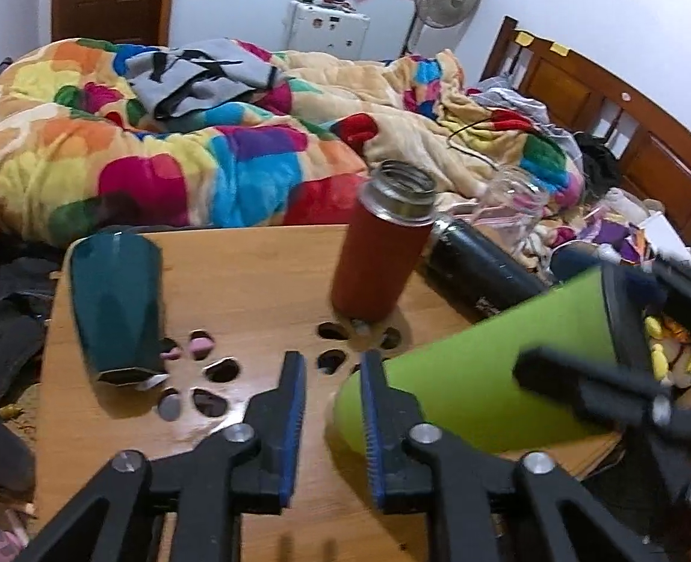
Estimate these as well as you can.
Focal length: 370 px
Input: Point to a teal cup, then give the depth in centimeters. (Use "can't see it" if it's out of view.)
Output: column 117, row 305, 19 centimetres
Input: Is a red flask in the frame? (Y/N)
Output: Y.
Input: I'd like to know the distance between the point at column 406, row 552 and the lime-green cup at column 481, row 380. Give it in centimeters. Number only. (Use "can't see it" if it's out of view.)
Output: 15
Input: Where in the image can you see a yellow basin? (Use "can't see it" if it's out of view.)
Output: can't see it
